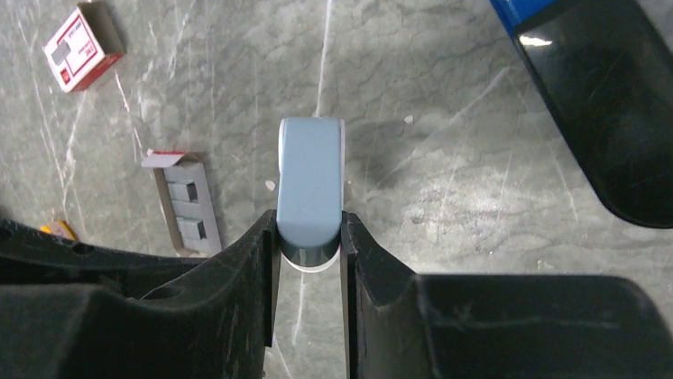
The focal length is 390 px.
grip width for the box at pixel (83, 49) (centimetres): 4.0
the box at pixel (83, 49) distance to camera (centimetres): 26.5
